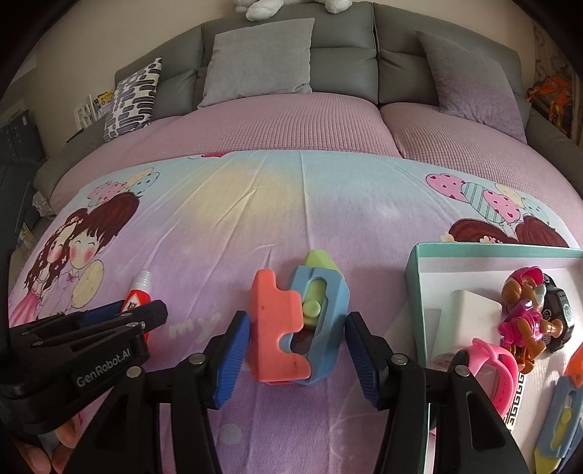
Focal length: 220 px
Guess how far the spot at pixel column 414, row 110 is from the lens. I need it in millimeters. 476 millimeters
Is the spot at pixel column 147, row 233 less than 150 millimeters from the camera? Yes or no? No
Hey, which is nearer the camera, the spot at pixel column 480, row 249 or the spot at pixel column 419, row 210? The spot at pixel column 480, row 249
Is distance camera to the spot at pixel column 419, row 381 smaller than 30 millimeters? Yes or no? No
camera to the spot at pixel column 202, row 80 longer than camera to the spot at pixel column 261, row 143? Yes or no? Yes
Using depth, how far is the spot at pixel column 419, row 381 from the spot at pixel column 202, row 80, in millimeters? 1137 millimeters
